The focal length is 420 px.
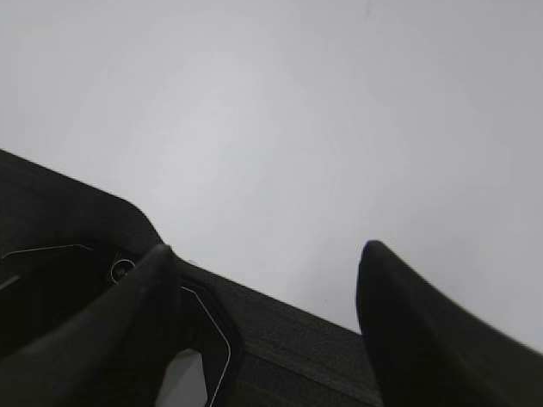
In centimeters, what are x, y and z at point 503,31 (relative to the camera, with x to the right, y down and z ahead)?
(18.3, -13.6, 32.9)

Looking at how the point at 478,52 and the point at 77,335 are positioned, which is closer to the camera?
the point at 77,335

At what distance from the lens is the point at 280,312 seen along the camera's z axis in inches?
39.84

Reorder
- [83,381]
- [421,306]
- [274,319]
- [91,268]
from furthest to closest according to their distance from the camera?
[274,319]
[91,268]
[421,306]
[83,381]

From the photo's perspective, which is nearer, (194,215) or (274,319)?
(194,215)

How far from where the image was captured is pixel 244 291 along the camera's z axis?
101.9cm

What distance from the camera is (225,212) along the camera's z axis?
0.309 m

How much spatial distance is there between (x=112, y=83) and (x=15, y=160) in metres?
0.858

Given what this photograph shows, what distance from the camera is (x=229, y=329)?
0.952 meters

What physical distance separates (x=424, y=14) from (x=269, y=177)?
0.181 metres

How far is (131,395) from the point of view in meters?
0.085

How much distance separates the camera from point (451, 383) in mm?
68

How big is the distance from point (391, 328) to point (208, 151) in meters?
0.241

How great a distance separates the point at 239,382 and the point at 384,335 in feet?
3.195

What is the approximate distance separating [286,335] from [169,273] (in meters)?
0.946

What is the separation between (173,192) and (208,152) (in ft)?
0.128

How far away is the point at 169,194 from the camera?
311mm

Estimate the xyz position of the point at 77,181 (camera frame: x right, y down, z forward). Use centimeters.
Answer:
(-14.4, -1.6, 31.6)

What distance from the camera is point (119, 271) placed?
82.1 centimetres

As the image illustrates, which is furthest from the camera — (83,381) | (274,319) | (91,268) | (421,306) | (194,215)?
(274,319)

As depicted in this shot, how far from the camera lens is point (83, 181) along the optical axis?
0.312 meters

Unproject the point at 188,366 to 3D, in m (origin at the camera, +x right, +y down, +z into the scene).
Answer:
(-0.159, 0.309, 0.823)

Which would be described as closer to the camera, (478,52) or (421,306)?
(421,306)
